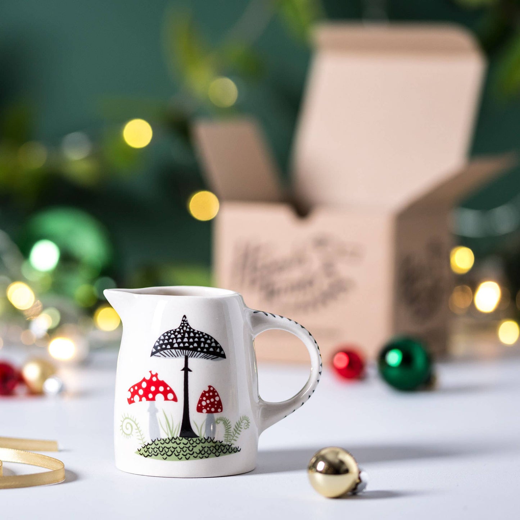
Input: Is the white ceramic jug more than 4.1 cm wide, edge to edge? Answer yes or no.
Output: Yes.
Input: the open box flap at <385, 112>, width
Output: 13.2 cm.
Input: How wide is the gold bauble at <333, 472> where the fingers would close on it?
Output: 2.2 cm.
Input: Which of these two is further from the camera: the cardboard gift box, the white ceramic jug?
Output: The cardboard gift box.
Input: How much jaw opening does the green bauble at <405, 363> require?
Output: 3.0 cm.
Input: how far apart the cardboard gift box at <355, 190> and the red bauble at <348, 363>
Output: 16.5 cm.
